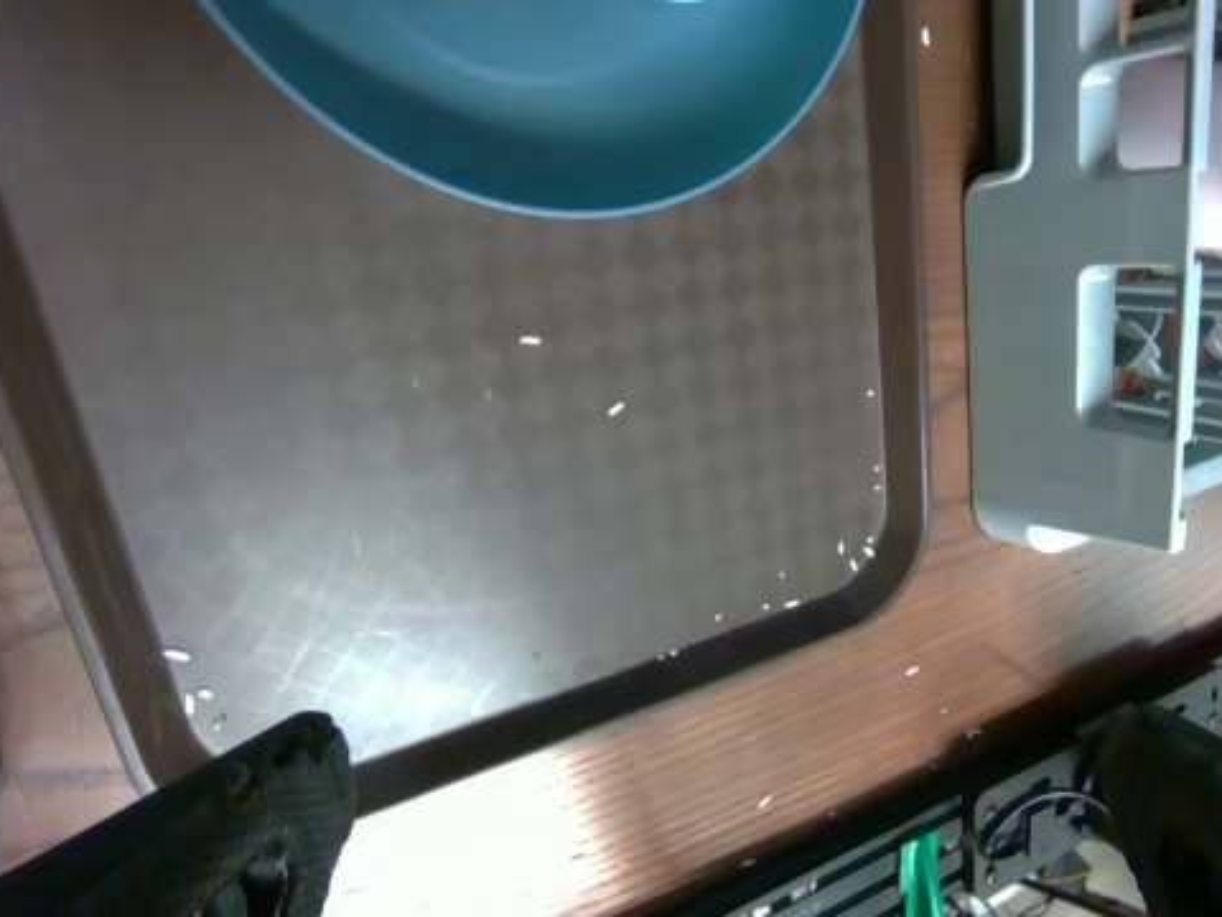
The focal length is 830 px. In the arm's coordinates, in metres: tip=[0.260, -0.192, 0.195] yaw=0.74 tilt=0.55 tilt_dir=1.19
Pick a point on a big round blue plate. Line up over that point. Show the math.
Big round blue plate: pixel (558, 105)
Where the gripper would land: (415, 439)
Offset right in the image ≈ 0.049 m
Offset up in the image ≈ 0.104 m
Image right, in the arm's axes = (cos(yaw), sin(yaw)) = (cos(0.74), sin(0.74)) = (0.738, 0.674)
Image up, in the arm's axes = (-sin(yaw), cos(yaw)) = (-0.674, 0.738)
Move = offset right × image right + offset up × image up = 0.049 × (0.738, 0.674) + 0.104 × (-0.674, 0.738) = (-0.034, 0.110) m
New position = tip + move = (0.260, -0.192) + (-0.034, 0.110) = (0.226, -0.082) m
Distance to move = √((-0.034)² + 0.110²) = 0.115 m
Lined up to begin with (within 0.02 m)? 0.115 ≥ 0.02, so no
